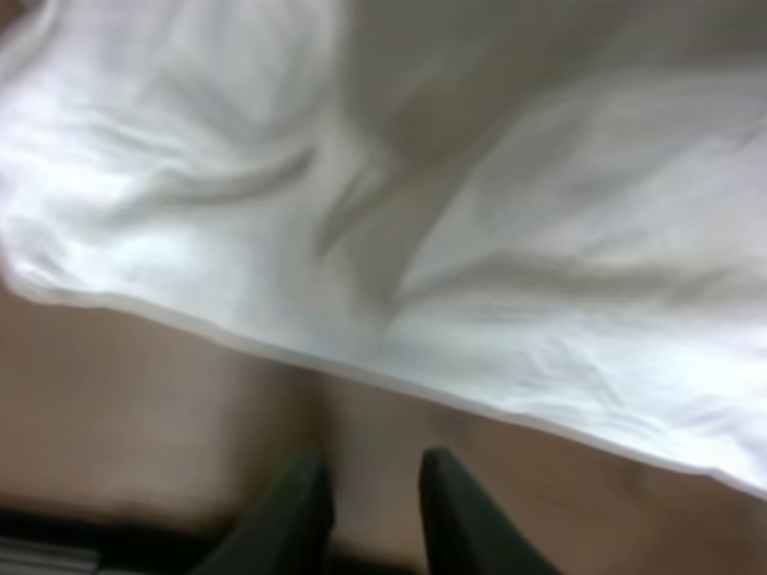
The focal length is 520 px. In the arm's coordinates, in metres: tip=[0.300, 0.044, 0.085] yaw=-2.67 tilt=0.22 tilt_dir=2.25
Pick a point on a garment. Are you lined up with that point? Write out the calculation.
Garment: pixel (512, 206)
Spot straight below the gripper: (361, 215)
Offset right in the image ≈ 0.050 m
Offset up in the image ≈ 0.001 m
Image right, in the arm's axes = (cos(yaw), sin(yaw)) = (cos(-2.67), sin(-2.67)) = (-0.891, -0.454)
Image up, in the arm's axes = (-sin(yaw), cos(yaw)) = (0.454, -0.891)
Move = offset right · image right + offset up · image up = 0.050 · (-0.891, -0.454) + 0.001 · (0.454, -0.891) = (-0.044, -0.024) m
Goal = tip + move = (0.300, 0.044) + (-0.044, -0.024) = (0.256, 0.020) m
Length of the move = √((-0.044)² + (-0.024)²) = 0.050 m
Lined up (within 0.02 m)? 0.050 ≥ 0.02, so no
